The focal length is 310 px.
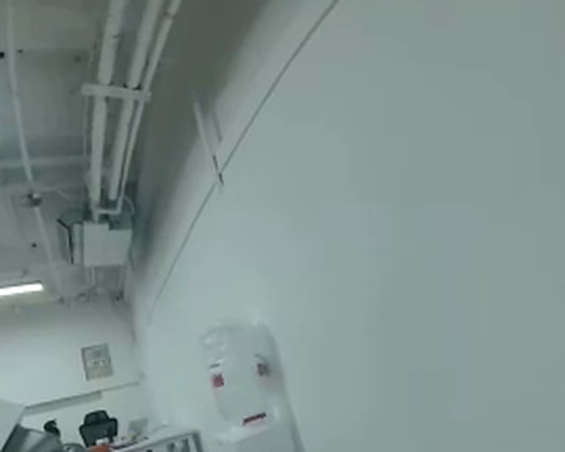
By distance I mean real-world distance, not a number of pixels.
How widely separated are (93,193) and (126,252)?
3.881 ft

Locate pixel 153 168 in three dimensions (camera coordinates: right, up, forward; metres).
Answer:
(-1.140, 0.557, 2.873)

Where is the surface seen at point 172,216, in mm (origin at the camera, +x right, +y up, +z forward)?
(-838, 98, 2445)

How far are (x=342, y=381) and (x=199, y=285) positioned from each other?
1.31 m

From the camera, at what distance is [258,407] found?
3.797 feet

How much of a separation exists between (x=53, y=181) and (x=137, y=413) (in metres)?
3.56

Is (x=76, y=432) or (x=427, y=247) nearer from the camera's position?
(x=427, y=247)

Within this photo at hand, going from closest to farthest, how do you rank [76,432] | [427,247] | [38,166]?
[427,247] < [38,166] < [76,432]

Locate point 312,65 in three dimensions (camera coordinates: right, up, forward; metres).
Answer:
(0.101, 0.564, 1.136)

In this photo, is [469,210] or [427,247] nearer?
[469,210]

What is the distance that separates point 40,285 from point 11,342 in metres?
1.26

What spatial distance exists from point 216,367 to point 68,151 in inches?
95.92

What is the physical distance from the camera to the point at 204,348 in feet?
4.22

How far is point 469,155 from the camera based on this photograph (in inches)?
26.44

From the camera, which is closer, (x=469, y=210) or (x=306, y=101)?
(x=469, y=210)

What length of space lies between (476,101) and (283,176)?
72.7 centimetres

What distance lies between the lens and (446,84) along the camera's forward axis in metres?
0.72

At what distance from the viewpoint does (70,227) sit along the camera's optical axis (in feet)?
9.10

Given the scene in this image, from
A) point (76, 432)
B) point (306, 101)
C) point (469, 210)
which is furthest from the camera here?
point (76, 432)

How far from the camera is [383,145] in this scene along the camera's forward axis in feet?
2.86

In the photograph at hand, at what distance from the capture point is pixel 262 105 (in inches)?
54.79

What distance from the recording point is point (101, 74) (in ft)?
5.29

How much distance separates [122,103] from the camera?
1831 mm
